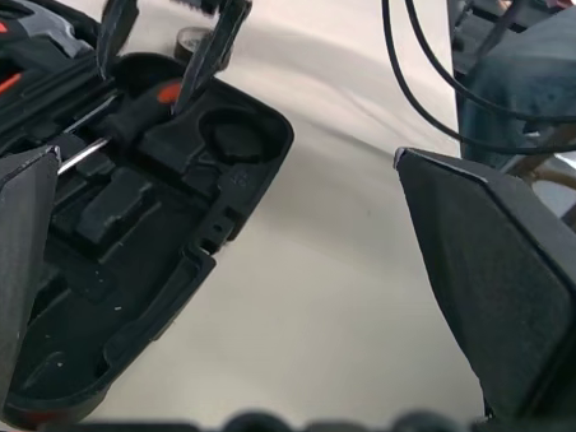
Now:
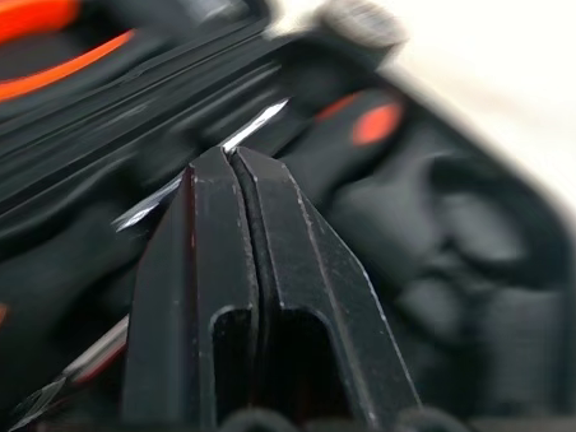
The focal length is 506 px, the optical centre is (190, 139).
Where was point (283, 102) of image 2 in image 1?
[114, 93]
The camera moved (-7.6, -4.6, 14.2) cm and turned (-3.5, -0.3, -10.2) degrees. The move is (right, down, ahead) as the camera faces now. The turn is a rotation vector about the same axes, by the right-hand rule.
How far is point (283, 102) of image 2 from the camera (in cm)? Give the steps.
Same point in image 1: (114, 93)
Lens distortion: small
Corrected for the turn = (114, 93) rotated by (3.5, 0.3, 10.2) degrees = (128, 49)
Disparity in x = 128 - 283 = -155 px
Pixels from centre = 128 - 190 = -62 px
Depth = (focal length * move right - pixels from centre * move ahead) / disparity = (506 * (-7.6) - (-62) * 14.2) / (-155) = (-3845.6 - (-880.4)) / (-155) = -2965.2 / (-155) = 19.1 cm
